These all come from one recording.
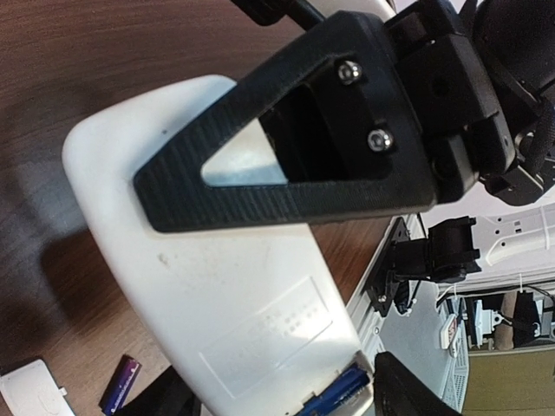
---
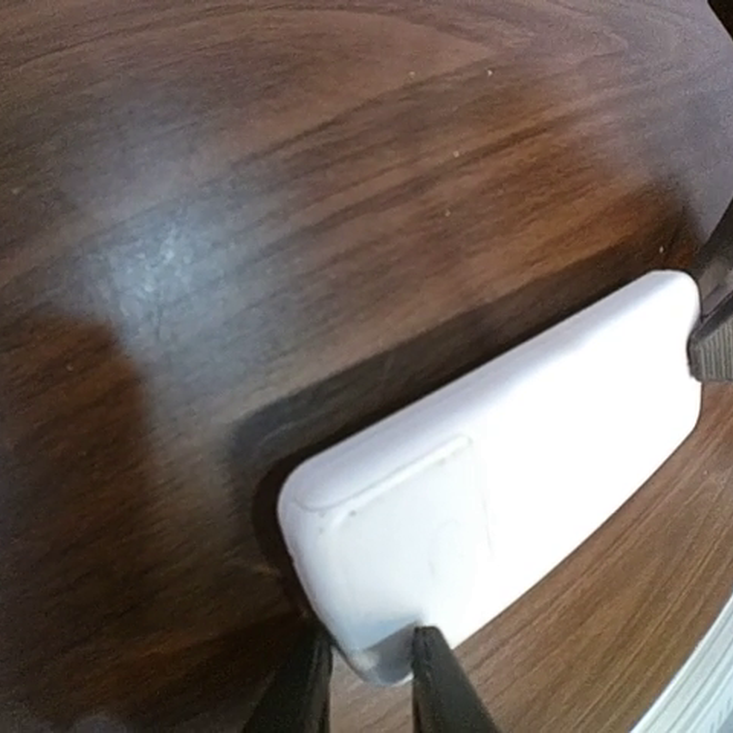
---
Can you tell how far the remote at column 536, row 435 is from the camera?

0.100 m, roughly.

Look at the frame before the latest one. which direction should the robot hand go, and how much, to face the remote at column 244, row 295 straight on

About 0.011 m left and 0.038 m up.

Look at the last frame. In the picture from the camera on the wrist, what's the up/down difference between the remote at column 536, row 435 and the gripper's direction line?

Estimate: 0.036 m up.

